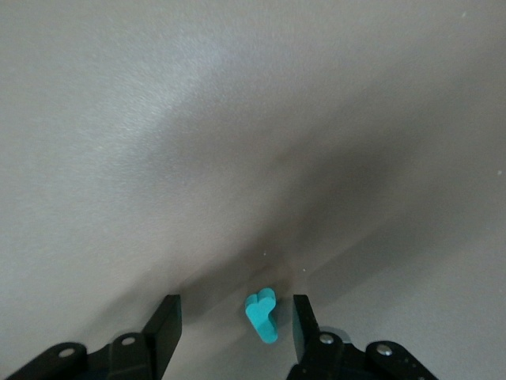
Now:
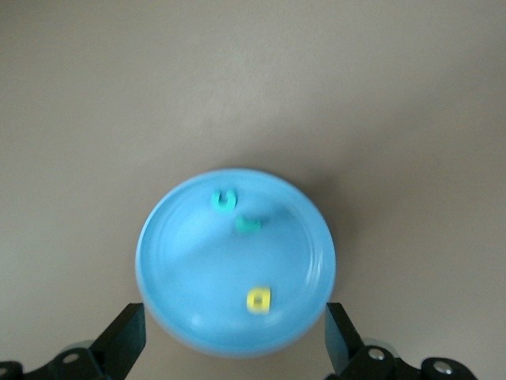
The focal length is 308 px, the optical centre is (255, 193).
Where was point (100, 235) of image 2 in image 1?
out of view
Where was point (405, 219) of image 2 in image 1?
out of view
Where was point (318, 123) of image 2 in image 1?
out of view
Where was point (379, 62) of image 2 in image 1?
out of view
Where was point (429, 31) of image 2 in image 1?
[43, 25]
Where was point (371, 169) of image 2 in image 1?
[20, 313]
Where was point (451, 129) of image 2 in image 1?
[160, 219]
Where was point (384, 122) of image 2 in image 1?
[14, 223]
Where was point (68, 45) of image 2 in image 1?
out of view
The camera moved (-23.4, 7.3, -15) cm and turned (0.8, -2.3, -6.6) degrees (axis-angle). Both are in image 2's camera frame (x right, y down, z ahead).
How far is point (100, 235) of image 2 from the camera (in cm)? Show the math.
Match in image 1: out of view, so can't triangulate
Estimated depth ≈ 31.9 cm
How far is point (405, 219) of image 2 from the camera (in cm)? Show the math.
Match in image 1: out of view, so can't triangulate
Estimated depth ≈ 31.7 cm
